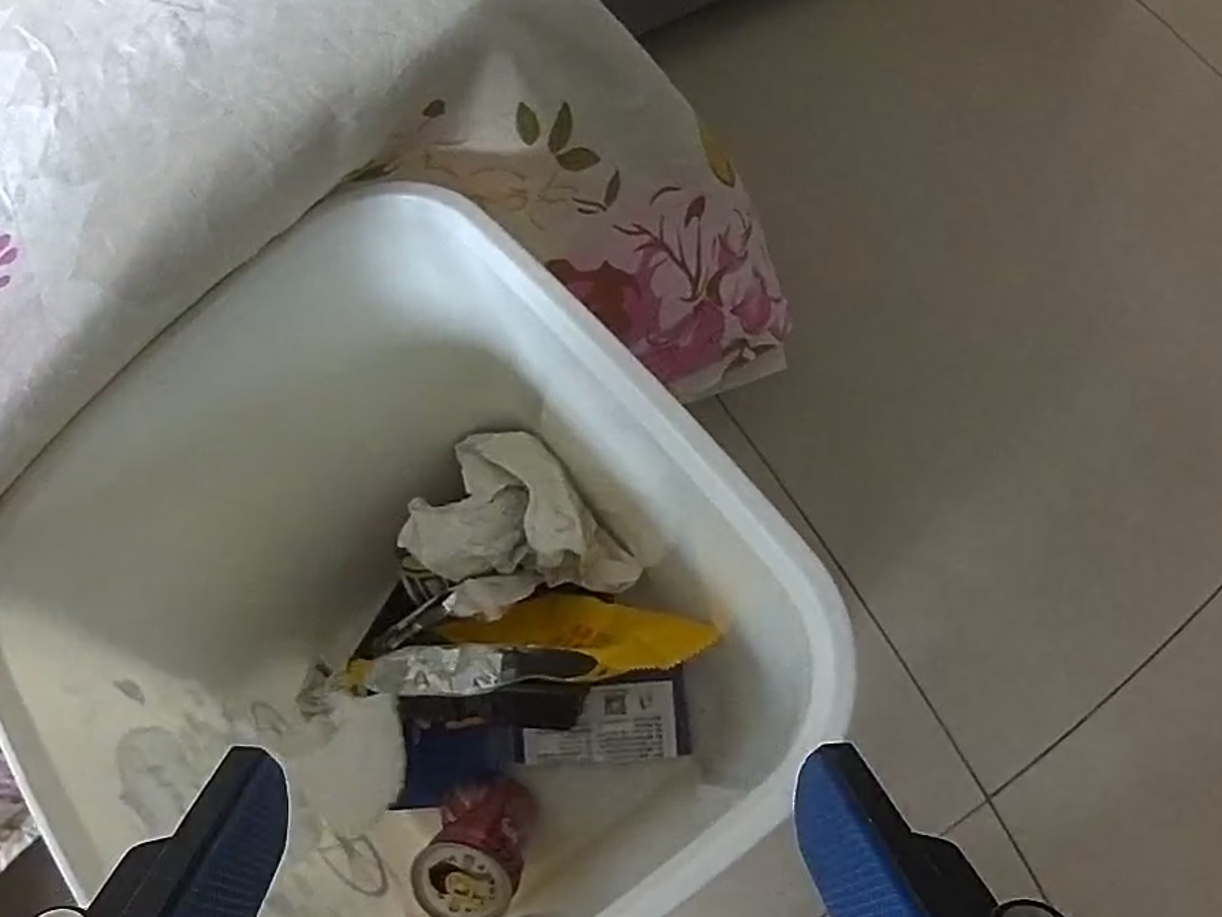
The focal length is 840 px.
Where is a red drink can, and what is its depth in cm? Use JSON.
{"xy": [466, 876], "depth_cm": 35.9}
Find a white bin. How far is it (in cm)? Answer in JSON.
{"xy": [200, 543], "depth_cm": 32.5}
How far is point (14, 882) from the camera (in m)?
0.485
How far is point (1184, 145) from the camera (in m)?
0.464
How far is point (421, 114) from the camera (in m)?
0.217
